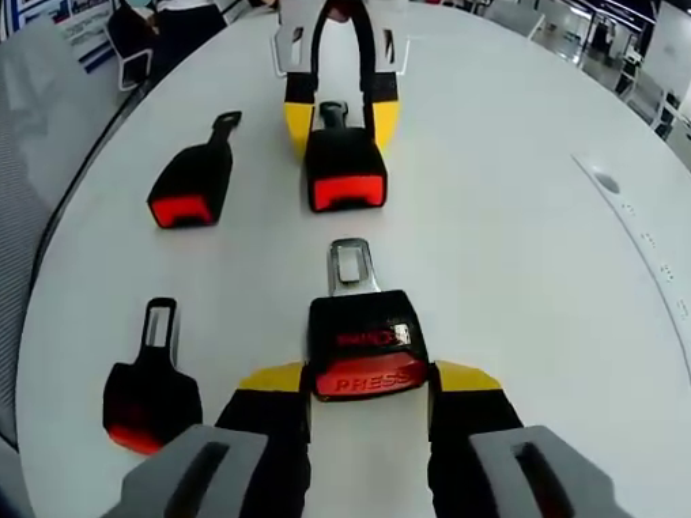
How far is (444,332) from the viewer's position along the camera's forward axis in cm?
14.1

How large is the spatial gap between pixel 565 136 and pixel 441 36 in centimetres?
43.9

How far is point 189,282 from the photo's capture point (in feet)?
0.511

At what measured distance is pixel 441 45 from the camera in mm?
443

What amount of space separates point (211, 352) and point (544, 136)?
381 mm

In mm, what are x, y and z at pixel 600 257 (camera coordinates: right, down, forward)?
(206, 3, 166)

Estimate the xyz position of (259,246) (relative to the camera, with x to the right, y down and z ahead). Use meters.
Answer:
(-0.053, -0.007, 0.171)

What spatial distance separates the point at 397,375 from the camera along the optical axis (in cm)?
10.6

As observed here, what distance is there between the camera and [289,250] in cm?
16.9

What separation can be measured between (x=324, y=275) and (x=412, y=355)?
2.81 inches

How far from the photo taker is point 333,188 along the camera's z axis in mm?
168

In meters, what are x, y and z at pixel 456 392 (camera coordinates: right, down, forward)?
(0.035, 0.043, 0.081)

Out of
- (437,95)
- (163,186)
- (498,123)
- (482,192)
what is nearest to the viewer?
(163,186)

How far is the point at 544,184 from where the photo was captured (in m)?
0.210

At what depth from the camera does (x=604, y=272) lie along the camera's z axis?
0.520 feet

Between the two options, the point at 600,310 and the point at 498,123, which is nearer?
the point at 600,310

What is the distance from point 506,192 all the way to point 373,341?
0.172 metres

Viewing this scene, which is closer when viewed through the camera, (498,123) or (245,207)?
(245,207)

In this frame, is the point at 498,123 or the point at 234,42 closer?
the point at 498,123

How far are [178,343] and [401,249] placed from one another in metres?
0.140

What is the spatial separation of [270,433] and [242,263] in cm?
11.4

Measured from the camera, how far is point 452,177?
0.208 metres

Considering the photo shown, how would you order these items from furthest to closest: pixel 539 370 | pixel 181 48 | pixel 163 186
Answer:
pixel 181 48 > pixel 163 186 > pixel 539 370
